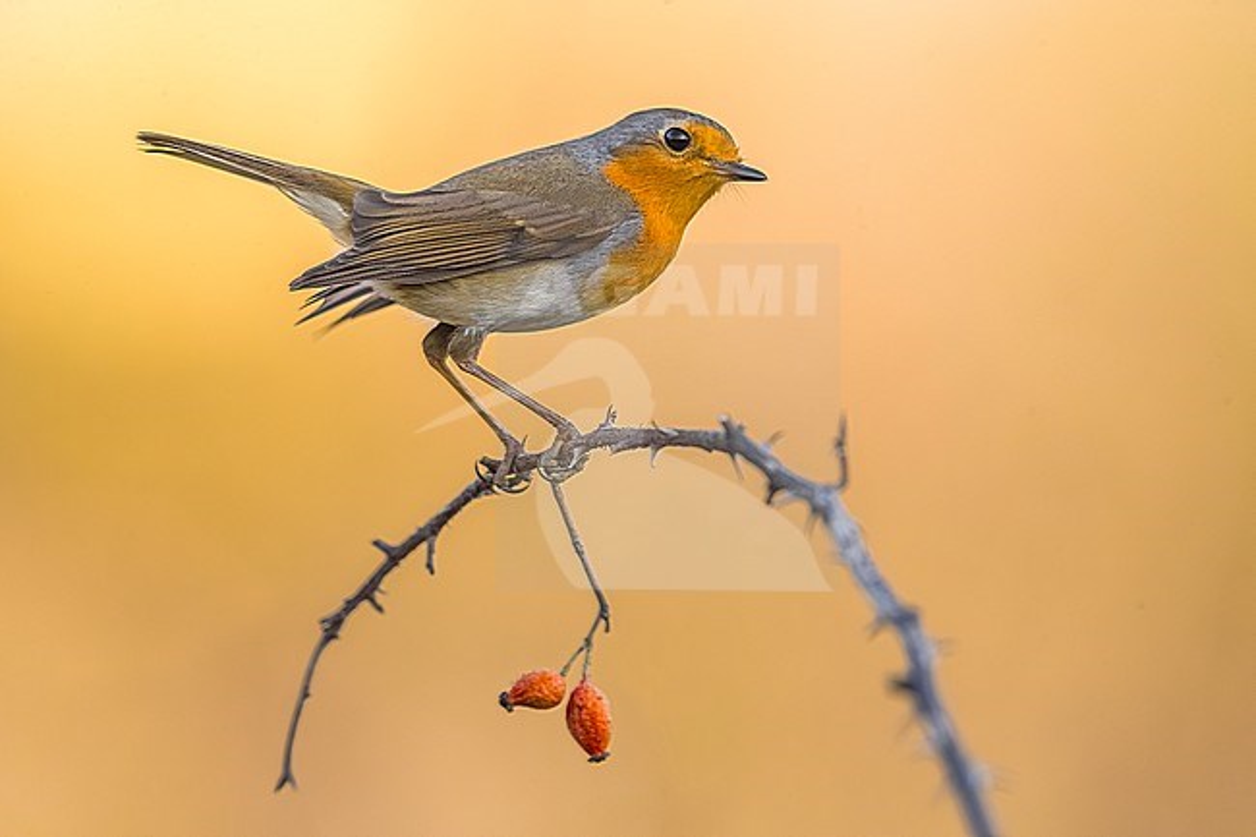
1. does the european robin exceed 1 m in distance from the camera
Nope
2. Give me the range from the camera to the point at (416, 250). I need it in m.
Somewhere near 0.438 m.
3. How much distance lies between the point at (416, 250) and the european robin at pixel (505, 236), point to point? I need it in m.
It comes to 0.023 m.
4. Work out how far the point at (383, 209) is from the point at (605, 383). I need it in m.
Straight line: 0.065 m.
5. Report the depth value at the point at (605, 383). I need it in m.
The point at (605, 383) sits about 0.474 m away.
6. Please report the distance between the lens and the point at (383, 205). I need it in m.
It's 0.446 m away.
